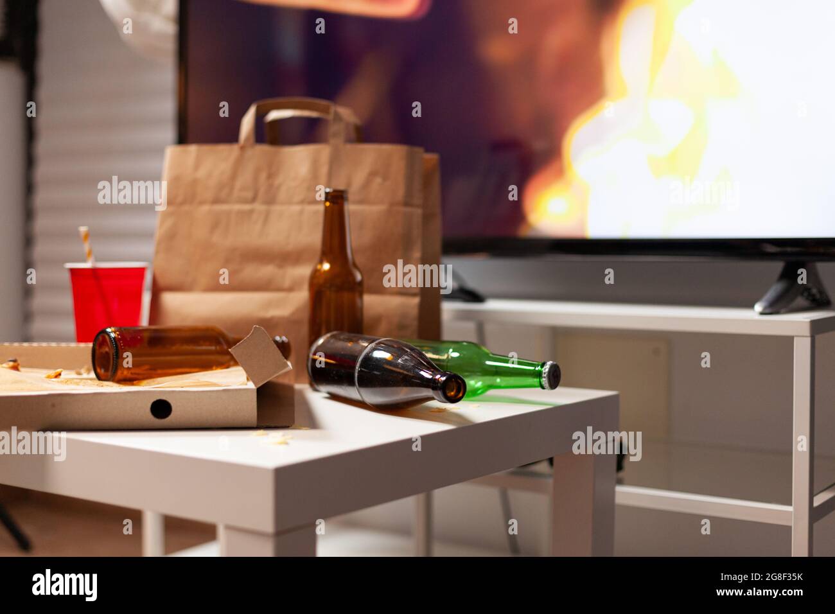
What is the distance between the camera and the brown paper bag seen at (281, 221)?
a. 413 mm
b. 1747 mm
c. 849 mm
b
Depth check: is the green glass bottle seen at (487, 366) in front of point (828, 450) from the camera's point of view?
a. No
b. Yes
b
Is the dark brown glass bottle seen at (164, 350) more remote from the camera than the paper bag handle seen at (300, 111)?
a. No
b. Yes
a
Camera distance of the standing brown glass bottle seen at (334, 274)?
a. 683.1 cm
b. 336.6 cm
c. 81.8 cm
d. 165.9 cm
d
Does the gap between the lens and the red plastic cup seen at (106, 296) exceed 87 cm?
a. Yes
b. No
a
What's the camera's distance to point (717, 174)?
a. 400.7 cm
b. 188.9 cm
b
